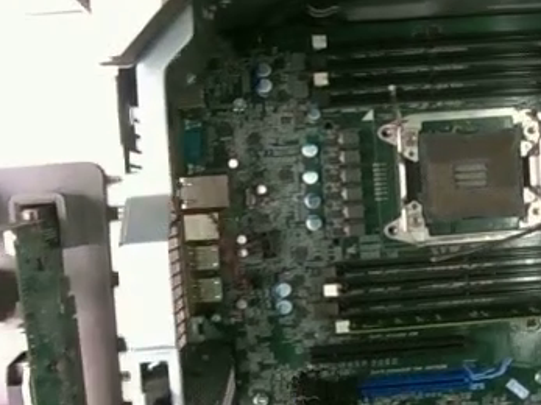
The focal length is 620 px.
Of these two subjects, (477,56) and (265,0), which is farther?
(477,56)

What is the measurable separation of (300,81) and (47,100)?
0.152m

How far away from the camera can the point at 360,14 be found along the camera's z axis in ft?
1.130

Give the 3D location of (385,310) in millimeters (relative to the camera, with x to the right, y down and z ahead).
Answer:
(66, 62, 345)

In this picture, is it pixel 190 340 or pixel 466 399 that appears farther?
pixel 466 399

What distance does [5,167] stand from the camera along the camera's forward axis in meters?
0.372

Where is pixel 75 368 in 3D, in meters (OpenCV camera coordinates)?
(-0.105, 0.090, 0.332)

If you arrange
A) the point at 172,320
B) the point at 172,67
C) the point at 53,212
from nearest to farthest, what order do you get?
the point at 172,320 → the point at 172,67 → the point at 53,212

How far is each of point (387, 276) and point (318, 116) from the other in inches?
3.88

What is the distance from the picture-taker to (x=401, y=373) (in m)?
0.349

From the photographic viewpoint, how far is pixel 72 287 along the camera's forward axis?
0.370 m

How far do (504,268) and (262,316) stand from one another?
0.463ft

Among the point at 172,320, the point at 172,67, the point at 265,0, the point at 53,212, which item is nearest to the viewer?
the point at 172,320

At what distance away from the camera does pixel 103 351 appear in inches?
14.57

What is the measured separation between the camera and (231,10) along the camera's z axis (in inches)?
12.33

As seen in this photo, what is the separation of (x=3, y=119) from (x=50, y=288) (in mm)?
121

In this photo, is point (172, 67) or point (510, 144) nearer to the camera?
point (172, 67)

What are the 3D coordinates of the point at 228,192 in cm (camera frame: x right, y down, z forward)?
(-2.4, -0.6, 35.1)

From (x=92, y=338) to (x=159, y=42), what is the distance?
0.711 ft

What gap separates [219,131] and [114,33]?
0.148m

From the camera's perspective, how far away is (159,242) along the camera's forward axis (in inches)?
7.98

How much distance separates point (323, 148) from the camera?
35.0cm

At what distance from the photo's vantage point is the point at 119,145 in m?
0.219
